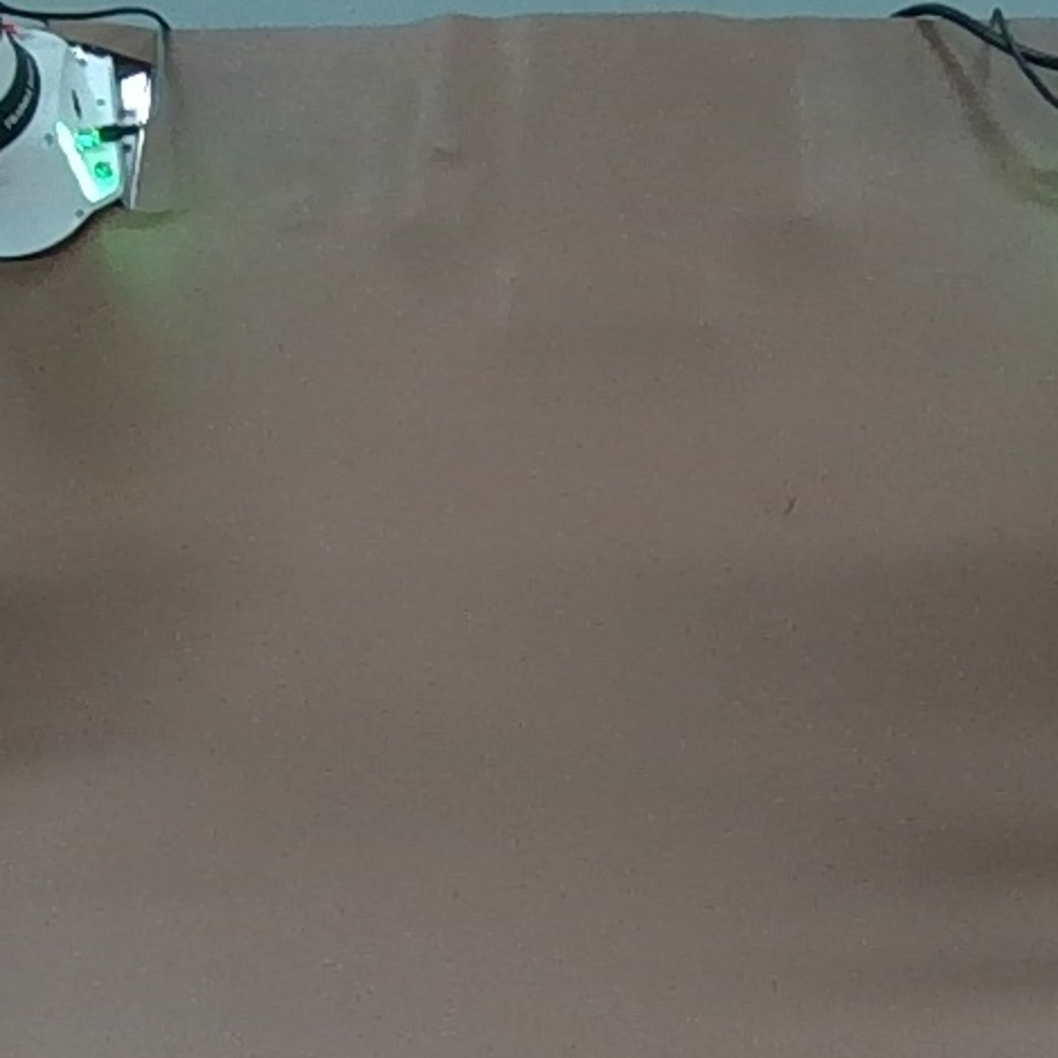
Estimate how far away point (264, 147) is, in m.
1.337
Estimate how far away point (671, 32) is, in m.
1.361
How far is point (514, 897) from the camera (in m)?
1.095
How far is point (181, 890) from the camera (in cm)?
109.9
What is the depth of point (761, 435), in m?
1.224
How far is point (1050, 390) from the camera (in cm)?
123.1
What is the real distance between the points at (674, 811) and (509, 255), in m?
0.516
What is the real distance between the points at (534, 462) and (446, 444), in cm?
7.5
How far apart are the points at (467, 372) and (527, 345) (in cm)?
5.6
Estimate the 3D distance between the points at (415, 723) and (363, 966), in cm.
18.8
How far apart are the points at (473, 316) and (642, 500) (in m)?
0.226
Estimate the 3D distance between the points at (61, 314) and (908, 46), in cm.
79.6
